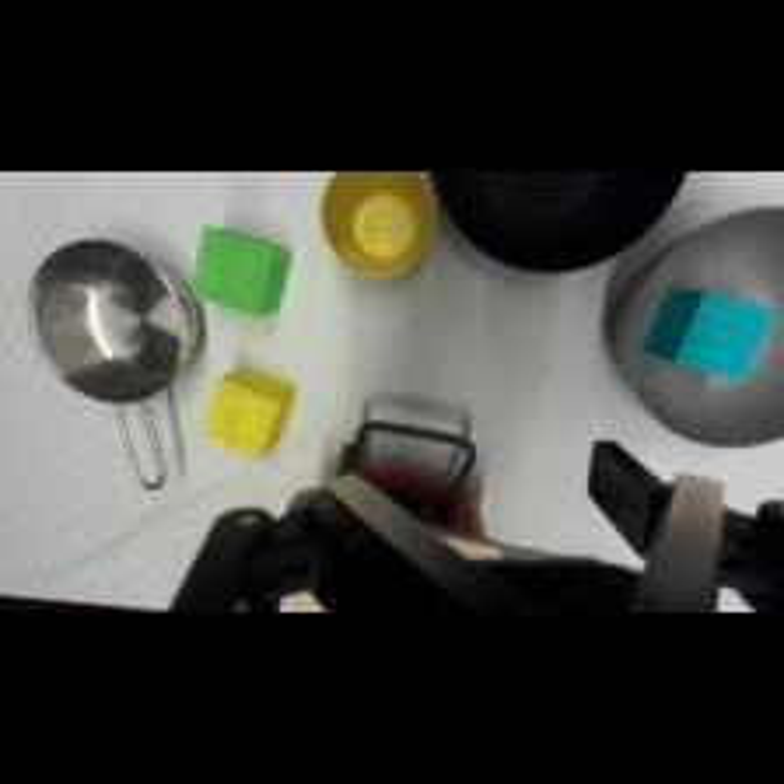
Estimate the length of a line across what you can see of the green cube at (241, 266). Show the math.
Real size ≈ 5.8 cm
Edges: (231, 306), (249, 235)
Apparent size = sqrt((249 - 231)^2 + (306 - 235)^2) = 73 px
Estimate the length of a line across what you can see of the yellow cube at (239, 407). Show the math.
Real size ≈ 5.9 cm
Edges: (216, 398), (281, 424)
Apparent size = sqrt((281 - 216)^2 + (424 - 398)^2) = 70 px
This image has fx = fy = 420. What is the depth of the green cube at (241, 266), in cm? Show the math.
Depth = focal length * real size / apparent size = 420 * 5.8 / 73 = 33.4 cm
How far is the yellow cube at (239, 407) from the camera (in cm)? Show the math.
Depth = focal length * real size / apparent size = 420 * 5.9 / 70 = 35.4 cm
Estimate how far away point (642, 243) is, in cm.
36.4
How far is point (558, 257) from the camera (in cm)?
34.0
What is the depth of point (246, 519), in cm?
10.0
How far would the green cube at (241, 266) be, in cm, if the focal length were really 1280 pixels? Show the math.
Depth = focal length * real size / apparent size = 1280 * 5.8 / 73 = 101.7 cm
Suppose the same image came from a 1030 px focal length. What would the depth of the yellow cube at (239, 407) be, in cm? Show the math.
Depth = focal length * real size / apparent size = 1030 * 5.9 / 70 = 86.8 cm
